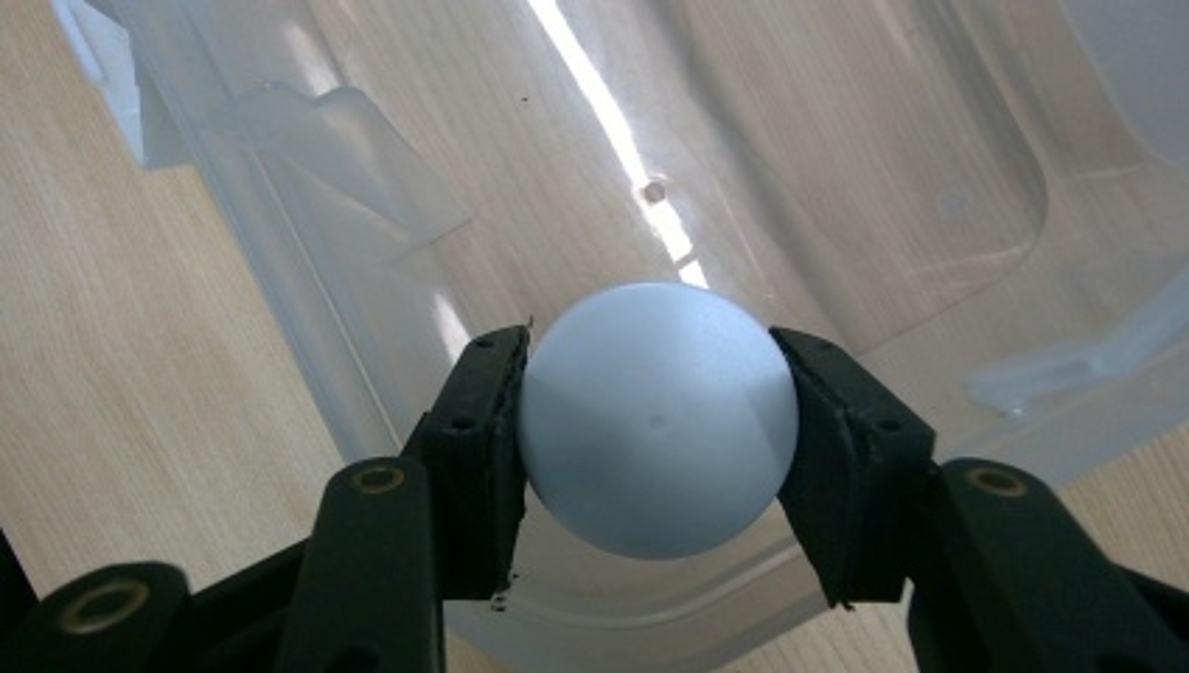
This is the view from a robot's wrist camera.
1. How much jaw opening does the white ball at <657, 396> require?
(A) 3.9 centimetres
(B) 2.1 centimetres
A
